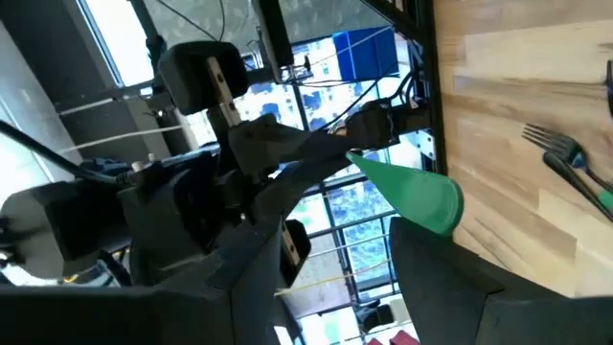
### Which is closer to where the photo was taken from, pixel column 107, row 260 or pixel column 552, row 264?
pixel column 107, row 260

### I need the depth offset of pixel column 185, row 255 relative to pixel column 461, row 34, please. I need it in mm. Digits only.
-253

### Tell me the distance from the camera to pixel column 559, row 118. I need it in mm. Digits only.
318

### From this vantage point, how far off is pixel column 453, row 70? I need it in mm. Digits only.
490

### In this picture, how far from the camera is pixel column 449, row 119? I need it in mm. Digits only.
546

